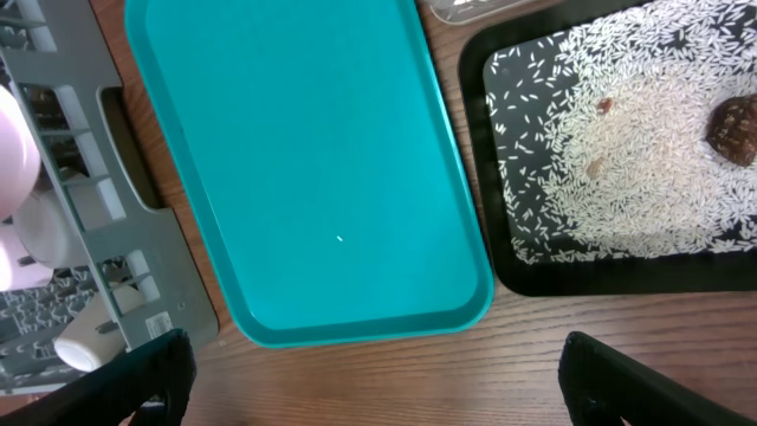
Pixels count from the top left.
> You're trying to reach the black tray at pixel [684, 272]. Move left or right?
right
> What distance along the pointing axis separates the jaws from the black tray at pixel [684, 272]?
14.8 cm
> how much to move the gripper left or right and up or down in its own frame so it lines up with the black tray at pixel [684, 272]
21.0 cm right, 7.4 cm down
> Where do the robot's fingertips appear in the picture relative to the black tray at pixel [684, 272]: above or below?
below
